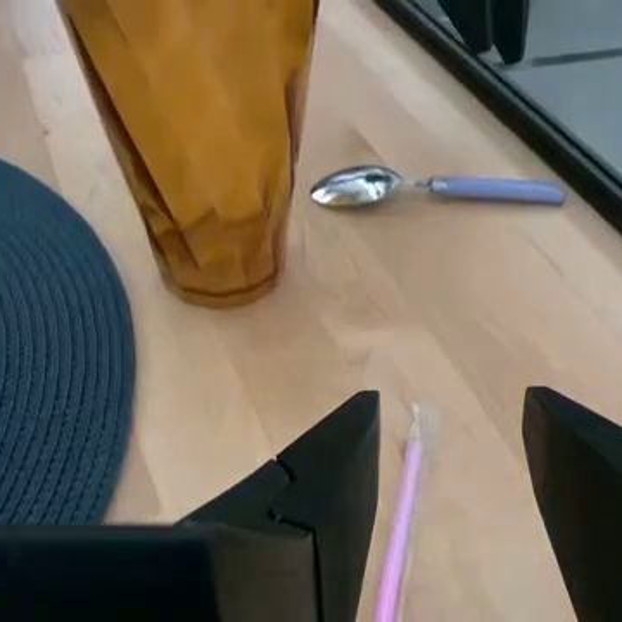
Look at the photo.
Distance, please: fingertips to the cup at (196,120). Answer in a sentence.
The gap between the jaw tips and the cup at (196,120) is about 0.139 meters.
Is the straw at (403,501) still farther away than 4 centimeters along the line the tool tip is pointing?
Yes.
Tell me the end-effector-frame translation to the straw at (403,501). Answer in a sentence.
In the end effector's own frame, reaching the straw at (403,501) takes a move of 0.007 meters left, 0.091 meters down and 0.086 meters forward.
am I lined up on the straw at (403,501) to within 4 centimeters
No.
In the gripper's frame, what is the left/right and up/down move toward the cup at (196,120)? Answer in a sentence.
In the end effector's frame, pointing the fingers straight at the cup at (196,120) calls for a shift of 0.078 meters left and 0.051 meters up.
